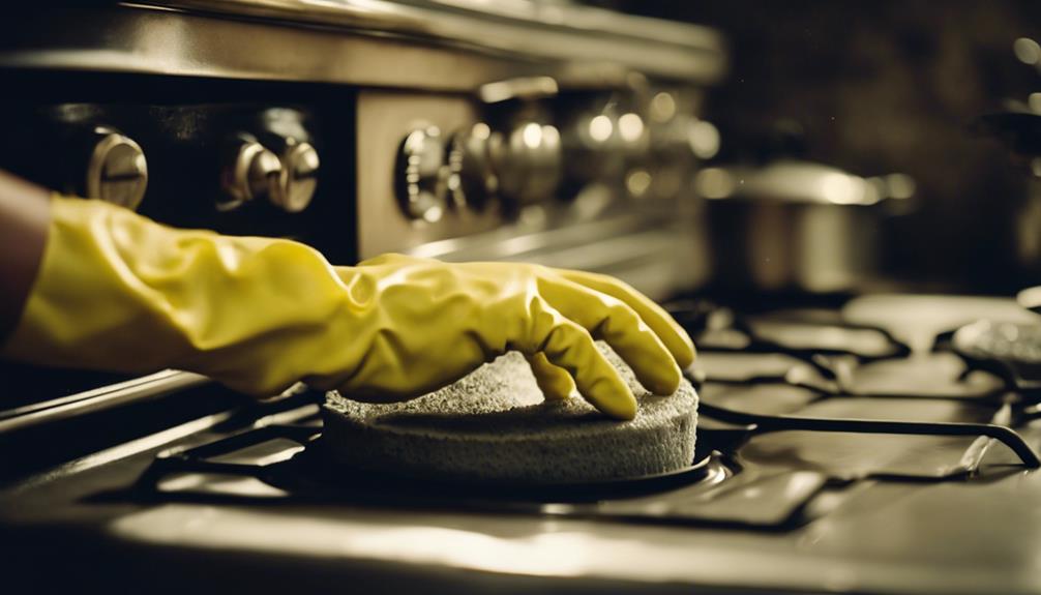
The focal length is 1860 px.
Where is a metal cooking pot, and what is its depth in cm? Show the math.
Location: (798, 225)
Endpoints: (710, 227), (903, 208)
Size in pixels = √((903 − 710)² + (227 − 208)²) = 194 px
Physical size ≈ 20.0 cm
Distance from the camera = focal length × physical size / size in pixels = 1860 × 20.0 / 194 = 191.8 cm
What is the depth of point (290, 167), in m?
1.16
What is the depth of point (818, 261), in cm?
188.3
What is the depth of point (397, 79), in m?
1.29
